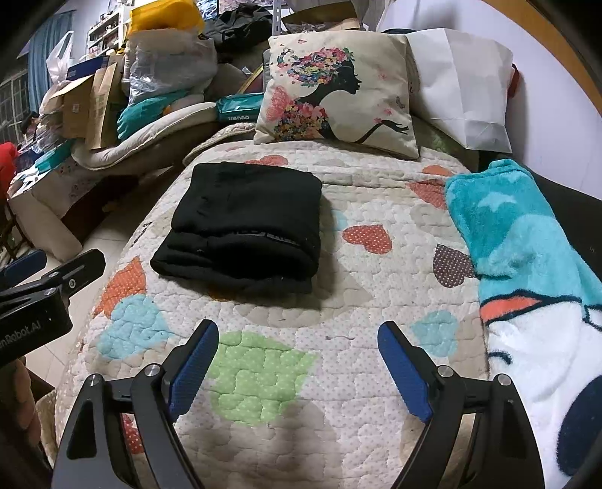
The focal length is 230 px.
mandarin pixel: not in the image
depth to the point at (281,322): 204 mm
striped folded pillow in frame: NO
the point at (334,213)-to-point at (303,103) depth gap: 98 mm
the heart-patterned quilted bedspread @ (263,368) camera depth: 171 mm
